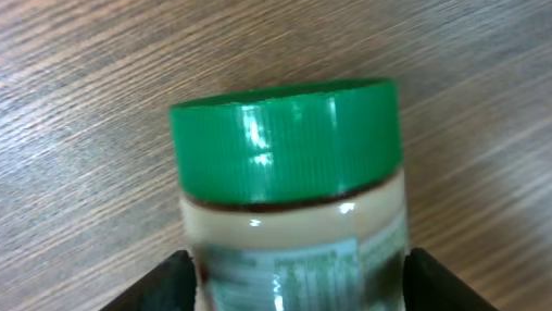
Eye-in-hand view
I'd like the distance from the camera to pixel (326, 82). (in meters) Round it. Approximately 0.14 m.
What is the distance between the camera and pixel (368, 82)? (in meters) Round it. Approximately 0.14 m.
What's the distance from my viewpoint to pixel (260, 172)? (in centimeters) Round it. Approximately 8 cm.
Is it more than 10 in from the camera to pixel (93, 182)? No.
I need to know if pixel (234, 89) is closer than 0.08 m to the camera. No.
